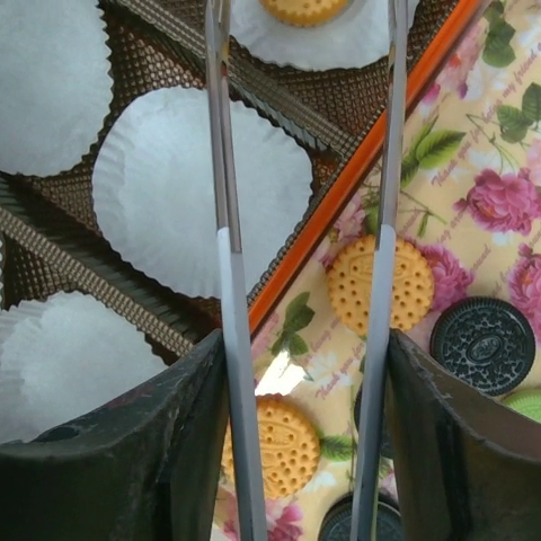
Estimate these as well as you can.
| left or right from the jaws to the floral tray at pixel 532,124 | right |
| forward gripper travel left to the floral tray at pixel 532,124 | 11.8 centimeters |
